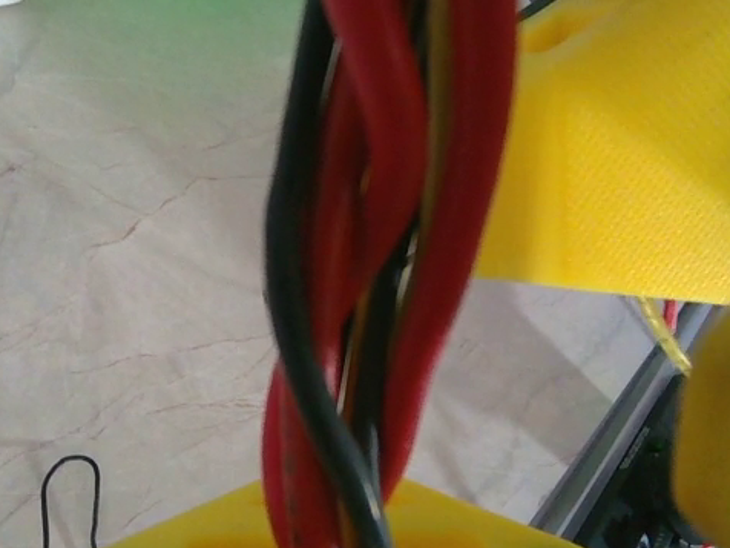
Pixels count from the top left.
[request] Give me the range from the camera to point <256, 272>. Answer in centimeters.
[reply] about 29.2 centimeters
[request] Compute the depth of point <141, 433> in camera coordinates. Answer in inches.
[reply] about 9.3 inches
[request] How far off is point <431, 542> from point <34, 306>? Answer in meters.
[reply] about 0.209 meters
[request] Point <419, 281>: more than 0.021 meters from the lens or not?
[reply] yes
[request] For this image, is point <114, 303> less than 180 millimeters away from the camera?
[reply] no
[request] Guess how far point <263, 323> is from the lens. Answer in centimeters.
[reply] about 28.4 centimeters
